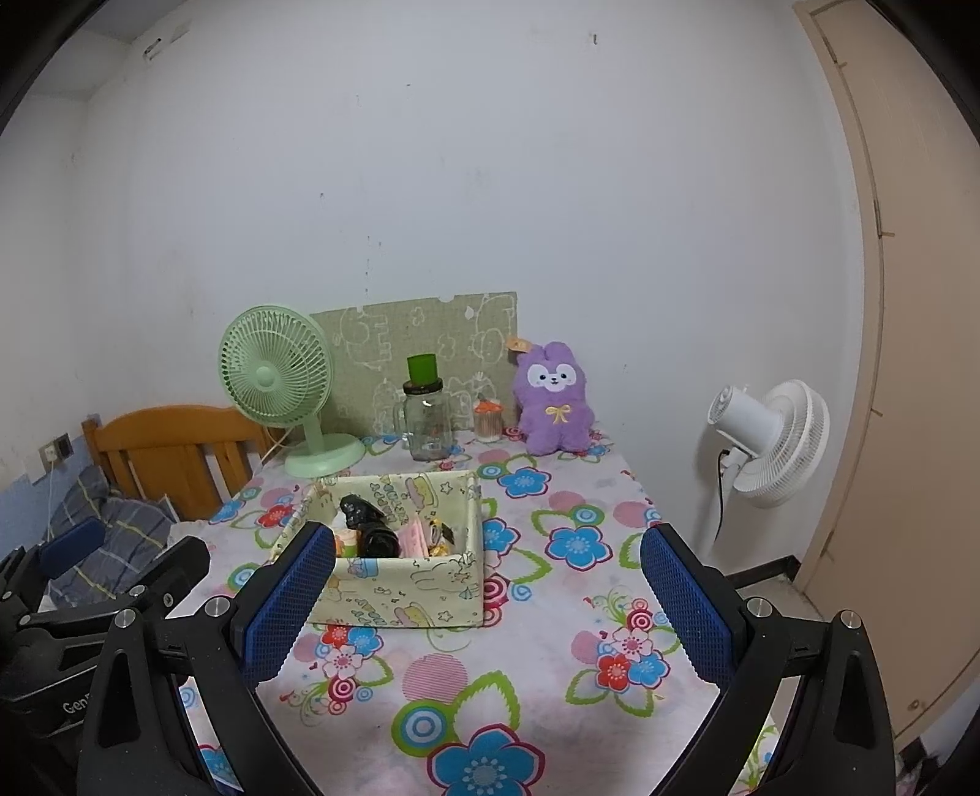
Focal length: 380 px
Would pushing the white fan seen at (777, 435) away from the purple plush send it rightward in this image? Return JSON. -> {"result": "yes"}
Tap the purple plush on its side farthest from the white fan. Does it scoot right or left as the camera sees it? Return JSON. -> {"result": "right"}
